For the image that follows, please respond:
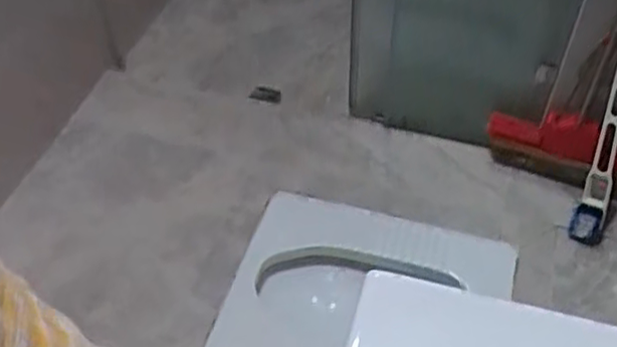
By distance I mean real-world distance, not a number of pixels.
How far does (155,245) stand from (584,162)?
947 millimetres

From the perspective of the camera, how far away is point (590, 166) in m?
1.438

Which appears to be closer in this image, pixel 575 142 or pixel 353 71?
pixel 575 142

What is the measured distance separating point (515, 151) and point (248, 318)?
70.2 centimetres

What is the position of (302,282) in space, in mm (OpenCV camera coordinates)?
(-11, 235, 1475)

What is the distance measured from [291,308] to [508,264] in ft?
1.599

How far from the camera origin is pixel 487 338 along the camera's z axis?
46.6 cm

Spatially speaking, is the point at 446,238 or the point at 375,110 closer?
the point at 446,238

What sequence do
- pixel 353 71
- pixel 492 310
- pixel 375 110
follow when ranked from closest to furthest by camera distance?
pixel 492 310 → pixel 353 71 → pixel 375 110

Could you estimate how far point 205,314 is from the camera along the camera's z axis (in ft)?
4.768

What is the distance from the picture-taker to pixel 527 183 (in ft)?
5.055

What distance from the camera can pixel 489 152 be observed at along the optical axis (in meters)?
1.539

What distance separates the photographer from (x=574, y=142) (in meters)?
1.455

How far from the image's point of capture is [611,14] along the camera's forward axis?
1.234m

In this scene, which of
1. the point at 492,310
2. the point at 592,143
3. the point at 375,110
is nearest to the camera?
the point at 492,310

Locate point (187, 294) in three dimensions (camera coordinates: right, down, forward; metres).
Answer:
(-0.255, 0.254, 1.456)

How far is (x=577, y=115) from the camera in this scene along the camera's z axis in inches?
56.52

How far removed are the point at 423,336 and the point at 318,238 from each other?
100.9 centimetres

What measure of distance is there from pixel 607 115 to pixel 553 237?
31.9cm

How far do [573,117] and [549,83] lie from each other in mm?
89

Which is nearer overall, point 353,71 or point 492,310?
point 492,310

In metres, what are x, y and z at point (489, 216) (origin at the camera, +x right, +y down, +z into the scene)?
(0.429, 0.102, 1.581)

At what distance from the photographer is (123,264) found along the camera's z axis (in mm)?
1492
